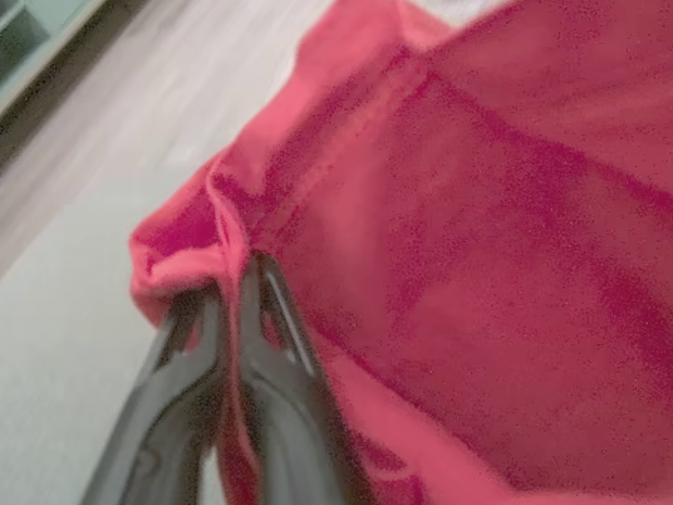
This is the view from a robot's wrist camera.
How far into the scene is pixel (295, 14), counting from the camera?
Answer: 4.9 feet
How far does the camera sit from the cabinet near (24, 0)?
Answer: 5.9 feet
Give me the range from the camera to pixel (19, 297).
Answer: 1.6 feet
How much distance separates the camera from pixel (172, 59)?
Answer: 5.6 feet
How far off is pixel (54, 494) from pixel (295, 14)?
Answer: 4.5 feet
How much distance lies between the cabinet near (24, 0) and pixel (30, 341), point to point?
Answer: 6.0 feet
